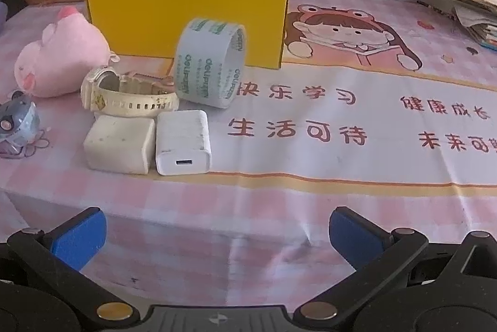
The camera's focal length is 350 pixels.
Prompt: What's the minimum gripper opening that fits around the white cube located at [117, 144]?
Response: I'd estimate 5.7 centimeters.

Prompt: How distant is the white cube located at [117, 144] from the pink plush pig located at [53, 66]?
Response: Best guess: 12.7 centimeters.

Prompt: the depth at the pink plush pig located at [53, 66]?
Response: That's 32.3 centimeters.

